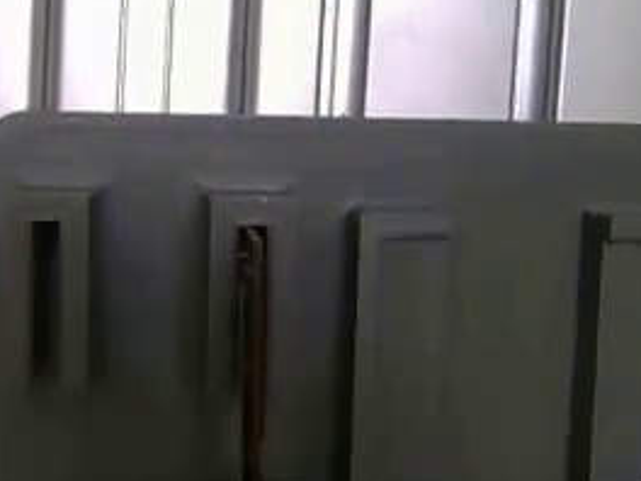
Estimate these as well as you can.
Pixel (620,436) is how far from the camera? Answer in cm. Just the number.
19.6
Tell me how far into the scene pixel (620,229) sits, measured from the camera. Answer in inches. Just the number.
7.5
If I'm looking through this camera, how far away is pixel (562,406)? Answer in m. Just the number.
0.199
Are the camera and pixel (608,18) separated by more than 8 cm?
Yep.
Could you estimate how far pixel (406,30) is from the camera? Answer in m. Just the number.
0.196
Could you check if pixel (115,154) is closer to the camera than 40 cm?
Yep.
